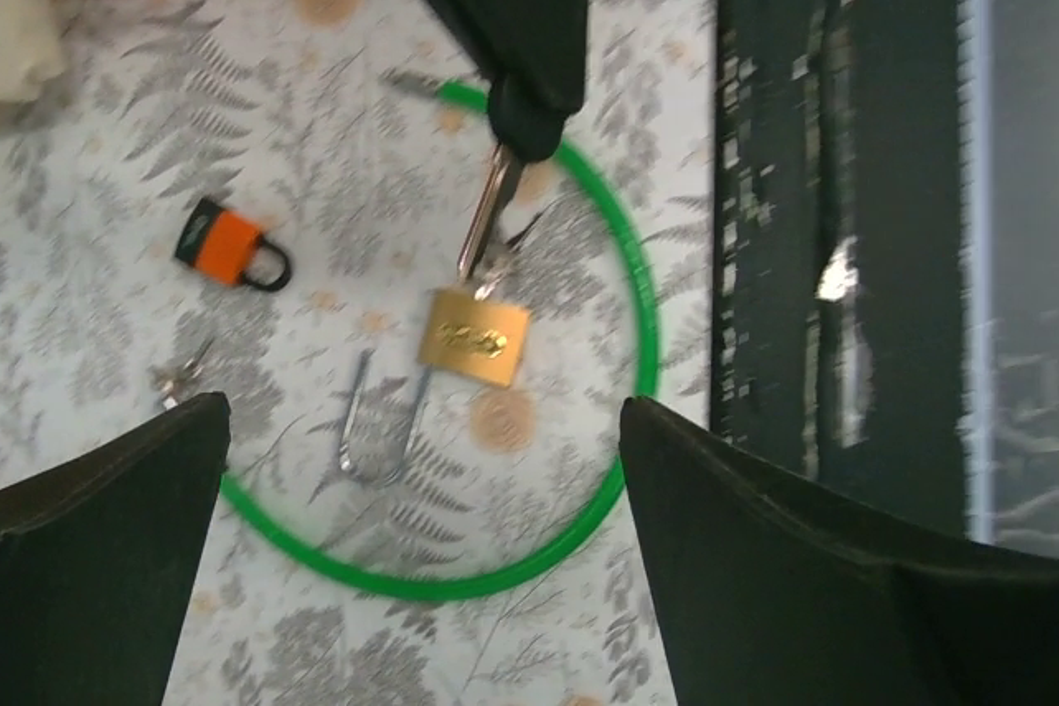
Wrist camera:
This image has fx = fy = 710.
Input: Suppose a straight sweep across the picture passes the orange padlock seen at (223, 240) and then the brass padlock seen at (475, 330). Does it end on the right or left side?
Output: Right.
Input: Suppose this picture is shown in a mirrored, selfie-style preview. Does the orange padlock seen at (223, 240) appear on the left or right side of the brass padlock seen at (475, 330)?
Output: Right.
